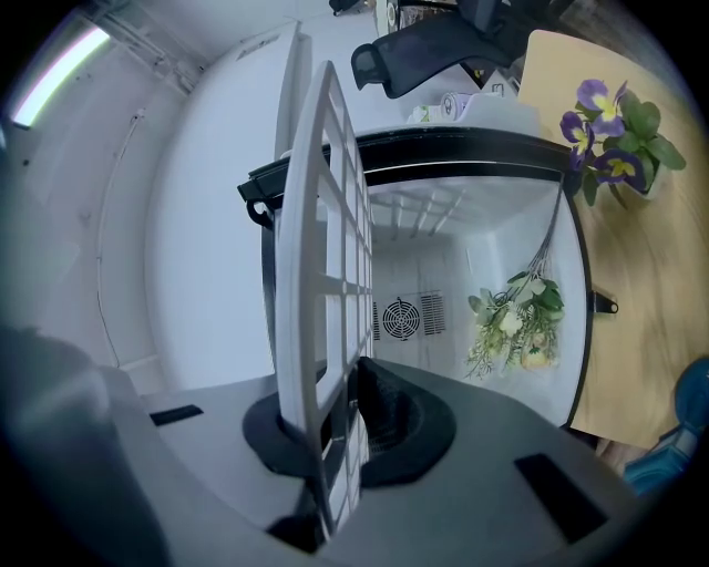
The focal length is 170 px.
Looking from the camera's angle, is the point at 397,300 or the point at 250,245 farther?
the point at 250,245

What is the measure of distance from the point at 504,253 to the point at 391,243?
0.860ft

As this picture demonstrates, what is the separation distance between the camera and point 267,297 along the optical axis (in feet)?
0.675

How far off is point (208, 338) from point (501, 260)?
1370 millimetres

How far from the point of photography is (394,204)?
0.216 m

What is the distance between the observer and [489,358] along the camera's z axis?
9.78 inches

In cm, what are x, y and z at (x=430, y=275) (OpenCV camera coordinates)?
(17.5, -1.1, 37.0)

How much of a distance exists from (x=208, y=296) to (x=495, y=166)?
121.8 cm

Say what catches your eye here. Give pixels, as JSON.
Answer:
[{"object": "shelf", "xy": [320, 220]}]

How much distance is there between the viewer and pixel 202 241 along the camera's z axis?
0.776 meters

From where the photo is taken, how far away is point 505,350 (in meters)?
0.228

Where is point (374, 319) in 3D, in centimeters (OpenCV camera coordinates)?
(4.6, 9.1, 37.8)

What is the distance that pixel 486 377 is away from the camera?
0.254m

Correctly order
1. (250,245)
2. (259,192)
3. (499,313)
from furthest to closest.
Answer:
1. (250,245)
2. (499,313)
3. (259,192)

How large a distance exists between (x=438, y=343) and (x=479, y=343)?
11.1 cm

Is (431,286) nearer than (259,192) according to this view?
No

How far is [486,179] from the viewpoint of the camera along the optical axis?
16.1 cm

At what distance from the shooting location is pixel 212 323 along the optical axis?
787 millimetres
